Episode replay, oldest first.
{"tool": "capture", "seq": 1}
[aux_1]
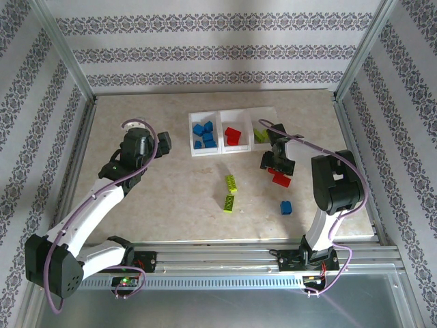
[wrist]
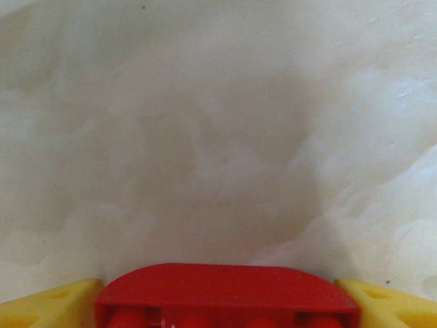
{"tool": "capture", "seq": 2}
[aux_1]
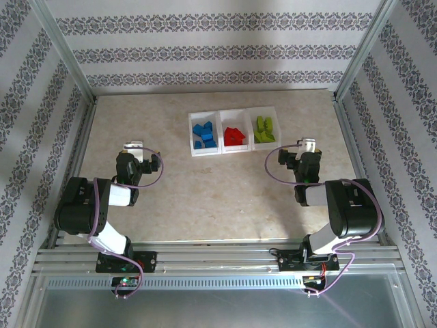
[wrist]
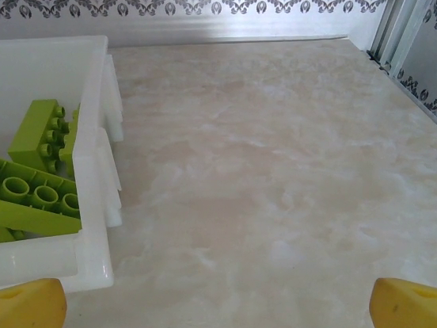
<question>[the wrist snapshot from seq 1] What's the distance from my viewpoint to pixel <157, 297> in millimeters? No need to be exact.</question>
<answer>About 71 mm from the camera.</answer>
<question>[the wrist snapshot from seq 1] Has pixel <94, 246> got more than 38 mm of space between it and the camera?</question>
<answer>Yes</answer>
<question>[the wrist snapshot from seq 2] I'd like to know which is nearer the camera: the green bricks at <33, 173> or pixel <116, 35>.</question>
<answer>the green bricks at <33, 173></answer>
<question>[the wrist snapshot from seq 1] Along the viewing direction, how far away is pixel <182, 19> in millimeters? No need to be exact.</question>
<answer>It's 78 mm away.</answer>
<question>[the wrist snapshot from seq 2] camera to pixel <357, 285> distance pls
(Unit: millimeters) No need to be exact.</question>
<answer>Roughly 182 mm from the viewpoint.</answer>
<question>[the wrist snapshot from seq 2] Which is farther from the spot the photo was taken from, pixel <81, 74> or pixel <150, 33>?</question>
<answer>Pixel <150, 33>, I'd say.</answer>
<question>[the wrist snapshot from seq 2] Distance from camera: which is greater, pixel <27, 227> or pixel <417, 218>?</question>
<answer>Pixel <417, 218>.</answer>
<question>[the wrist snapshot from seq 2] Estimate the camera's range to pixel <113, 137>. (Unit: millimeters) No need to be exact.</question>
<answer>Depth: 265 mm.</answer>
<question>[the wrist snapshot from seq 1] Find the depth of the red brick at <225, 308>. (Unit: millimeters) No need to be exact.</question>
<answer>The camera is 68 mm from the red brick at <225, 308>.</answer>
